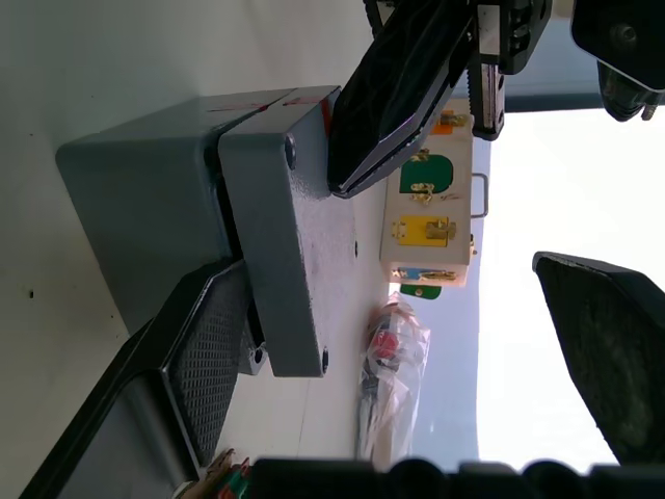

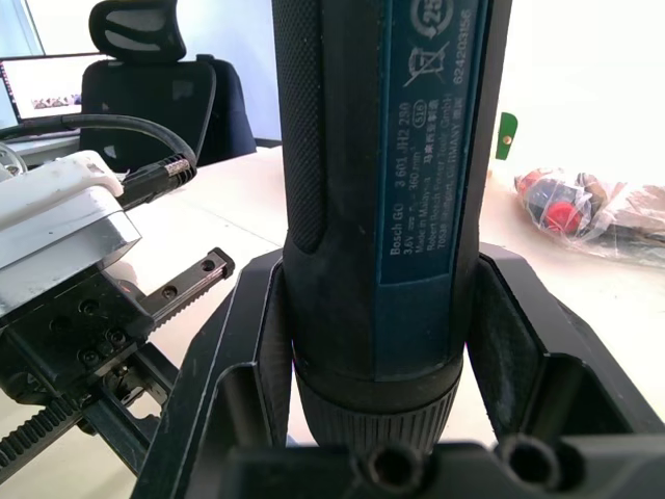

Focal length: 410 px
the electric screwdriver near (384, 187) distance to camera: 61 millimeters
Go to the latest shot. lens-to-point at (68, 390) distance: 122 millimeters
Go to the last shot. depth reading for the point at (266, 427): 65 millimeters
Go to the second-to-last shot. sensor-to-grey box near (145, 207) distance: 92 millimeters
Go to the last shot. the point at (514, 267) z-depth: 77 millimeters
